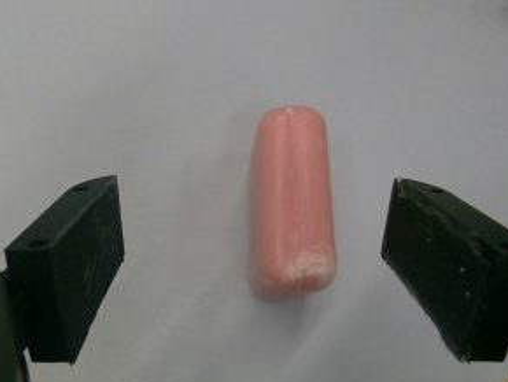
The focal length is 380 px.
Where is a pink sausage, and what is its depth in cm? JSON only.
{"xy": [295, 265], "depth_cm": 13.7}
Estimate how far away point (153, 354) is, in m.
0.176
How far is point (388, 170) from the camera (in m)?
0.208
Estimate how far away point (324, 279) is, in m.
0.138
